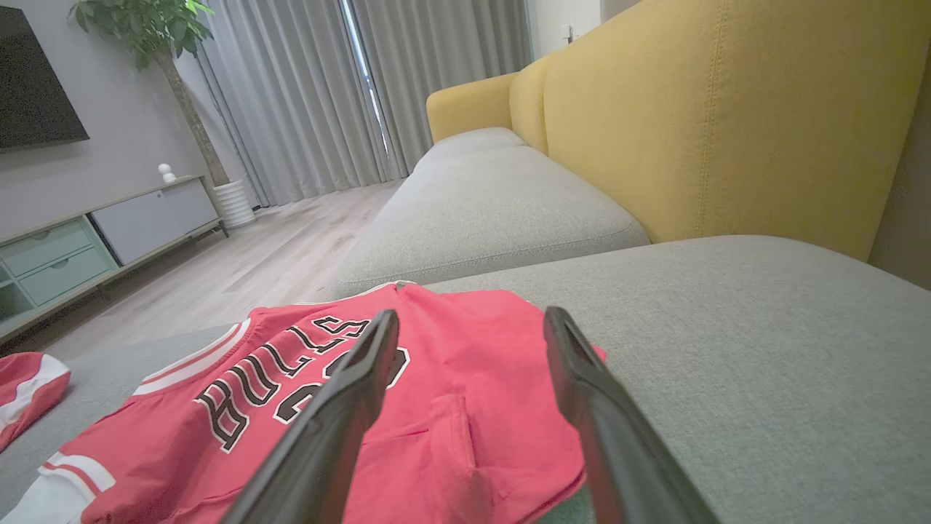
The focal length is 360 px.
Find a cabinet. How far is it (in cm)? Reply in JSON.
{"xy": [110, 233], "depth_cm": 186.4}
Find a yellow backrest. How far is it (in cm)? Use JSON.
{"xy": [726, 124], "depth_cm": 44.7}
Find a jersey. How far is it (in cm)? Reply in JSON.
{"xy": [181, 429], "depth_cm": 22.6}
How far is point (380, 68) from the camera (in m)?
3.183
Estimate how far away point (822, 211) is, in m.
0.481
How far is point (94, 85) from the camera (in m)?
2.192
